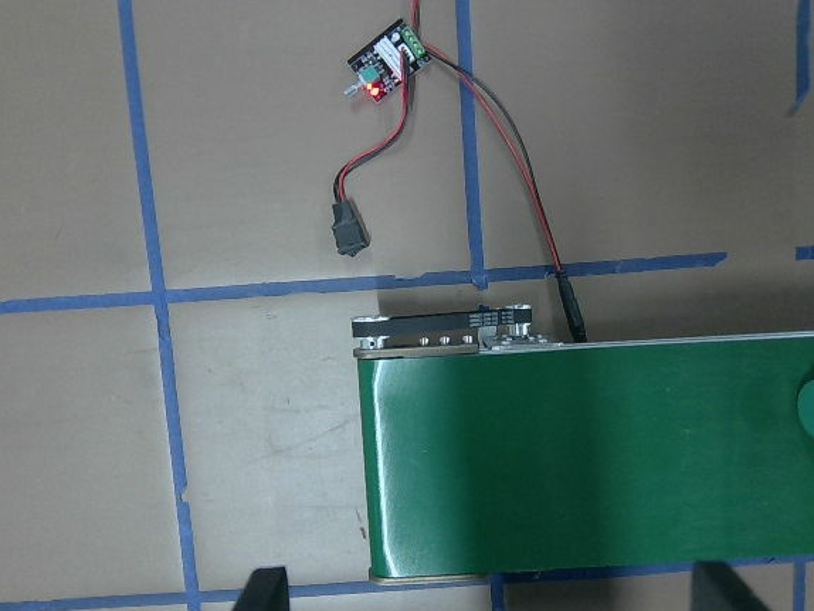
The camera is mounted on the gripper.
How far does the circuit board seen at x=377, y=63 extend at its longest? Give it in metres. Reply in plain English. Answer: I make the circuit board seen at x=377, y=63 about 0.052 m.
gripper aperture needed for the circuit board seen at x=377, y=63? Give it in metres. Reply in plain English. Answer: Best guess: 0.033 m.
